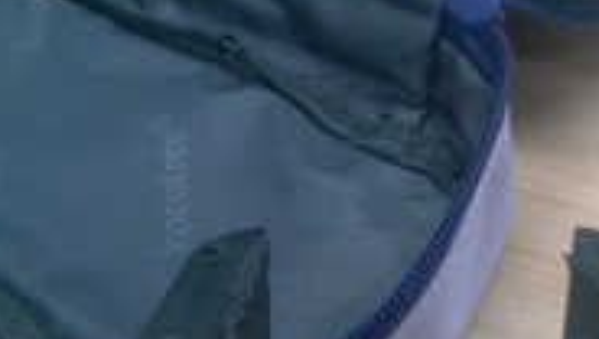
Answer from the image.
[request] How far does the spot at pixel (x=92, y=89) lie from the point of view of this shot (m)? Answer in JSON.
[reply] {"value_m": 0.209}
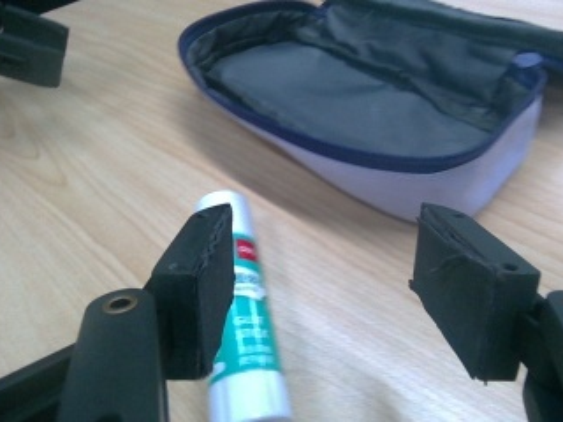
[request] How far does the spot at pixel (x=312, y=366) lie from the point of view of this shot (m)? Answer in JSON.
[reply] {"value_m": 0.141}
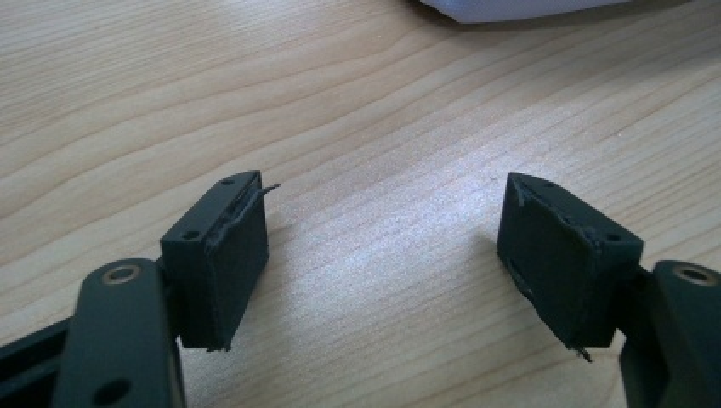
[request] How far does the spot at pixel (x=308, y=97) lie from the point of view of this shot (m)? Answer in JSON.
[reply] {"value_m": 0.130}
